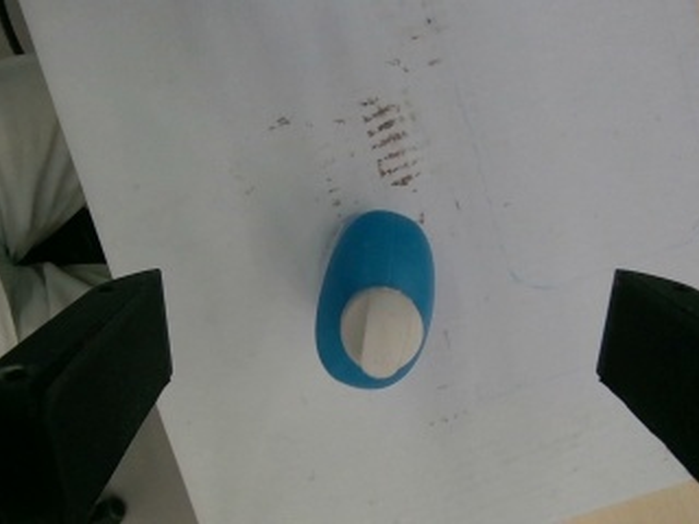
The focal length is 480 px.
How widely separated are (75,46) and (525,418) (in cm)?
45.9

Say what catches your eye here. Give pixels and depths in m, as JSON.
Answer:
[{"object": "white cap", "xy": [381, 332], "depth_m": 0.183}, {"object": "blue bottle", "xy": [374, 287], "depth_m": 0.192}, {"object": "white sheet", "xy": [239, 153], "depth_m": 0.364}]

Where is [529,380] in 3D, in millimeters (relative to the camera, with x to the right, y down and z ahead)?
(148, 98, 391)

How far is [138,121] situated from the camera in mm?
358

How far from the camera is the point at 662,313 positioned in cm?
8.0

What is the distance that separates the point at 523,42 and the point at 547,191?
117 millimetres

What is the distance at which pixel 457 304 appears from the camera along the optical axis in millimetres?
383

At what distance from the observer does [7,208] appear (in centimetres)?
50.1

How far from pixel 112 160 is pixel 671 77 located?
443 millimetres

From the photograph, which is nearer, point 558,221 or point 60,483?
point 60,483

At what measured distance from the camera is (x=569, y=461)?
1.307ft

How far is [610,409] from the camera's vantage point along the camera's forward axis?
0.40m

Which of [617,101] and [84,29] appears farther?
[617,101]

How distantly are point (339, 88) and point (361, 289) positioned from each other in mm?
224

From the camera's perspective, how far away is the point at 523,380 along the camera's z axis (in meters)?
0.39

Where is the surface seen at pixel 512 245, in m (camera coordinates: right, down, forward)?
(0.130, -0.013, 0.382)

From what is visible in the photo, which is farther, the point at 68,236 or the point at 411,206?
the point at 68,236

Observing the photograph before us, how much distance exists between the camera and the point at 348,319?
18.8 centimetres
